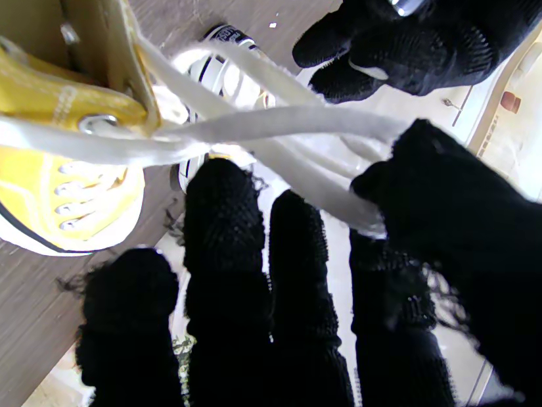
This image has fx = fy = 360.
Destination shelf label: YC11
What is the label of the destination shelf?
The destination shelf label is YC11.
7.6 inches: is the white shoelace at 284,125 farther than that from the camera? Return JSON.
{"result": false}
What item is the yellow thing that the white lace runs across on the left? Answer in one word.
Shoe
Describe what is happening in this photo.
A black gripper with textured fingers is seen up close around some white laces, with a yellow shoe on the left. Behind it are a black and white shoe, a wood-look surface and a bright, pale area. Another black gripper or gloved hand reaches in from the top right.
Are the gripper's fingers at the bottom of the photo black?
Yes, the fingers at the bottom are black.
